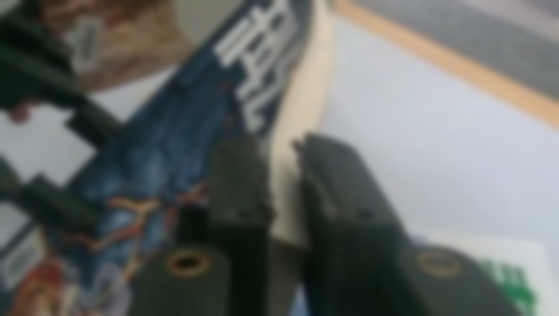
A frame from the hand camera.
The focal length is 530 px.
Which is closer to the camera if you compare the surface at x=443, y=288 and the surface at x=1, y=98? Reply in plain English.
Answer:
Going with the surface at x=443, y=288.
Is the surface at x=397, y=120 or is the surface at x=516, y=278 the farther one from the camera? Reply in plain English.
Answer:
My answer is the surface at x=397, y=120.
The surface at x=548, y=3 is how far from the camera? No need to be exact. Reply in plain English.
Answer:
Estimated at 173 centimeters.
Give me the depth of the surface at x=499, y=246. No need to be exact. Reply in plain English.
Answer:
It's about 35 centimeters away.
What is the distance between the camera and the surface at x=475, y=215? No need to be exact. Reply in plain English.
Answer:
38 centimeters.
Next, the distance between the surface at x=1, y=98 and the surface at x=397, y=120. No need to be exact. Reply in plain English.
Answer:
They're about 30 centimeters apart.
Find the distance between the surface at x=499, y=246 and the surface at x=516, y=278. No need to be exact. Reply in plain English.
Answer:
It's about 2 centimeters.
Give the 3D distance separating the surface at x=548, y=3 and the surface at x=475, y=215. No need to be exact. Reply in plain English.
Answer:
Best guess: 161 centimeters.
